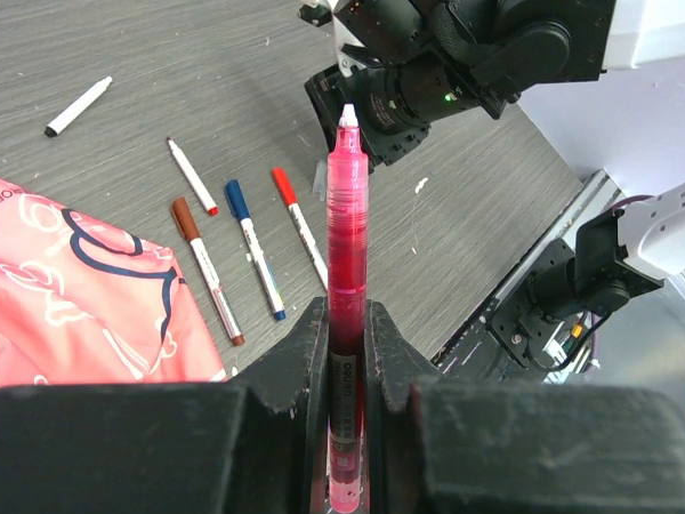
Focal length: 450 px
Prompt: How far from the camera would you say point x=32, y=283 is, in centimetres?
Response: 29.3 cm

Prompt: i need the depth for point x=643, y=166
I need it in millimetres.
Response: 684 mm

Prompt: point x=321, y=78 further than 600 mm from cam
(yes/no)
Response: no

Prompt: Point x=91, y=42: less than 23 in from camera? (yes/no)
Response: yes

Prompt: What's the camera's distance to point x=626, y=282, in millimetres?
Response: 431 mm

